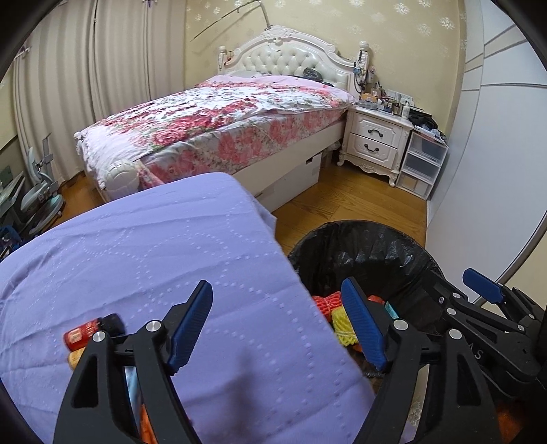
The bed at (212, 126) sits 597 mm from the camera.
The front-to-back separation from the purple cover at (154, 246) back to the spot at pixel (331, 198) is 1169 mm.
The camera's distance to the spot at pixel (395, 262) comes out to 329 mm.
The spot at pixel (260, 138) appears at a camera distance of 785 mm.
